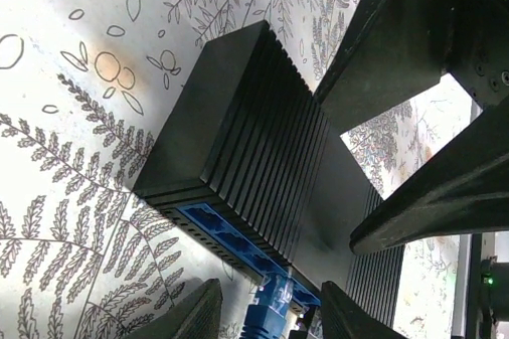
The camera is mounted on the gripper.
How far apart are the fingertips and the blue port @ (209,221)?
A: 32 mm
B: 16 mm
A
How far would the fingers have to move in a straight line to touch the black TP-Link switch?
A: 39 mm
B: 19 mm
A
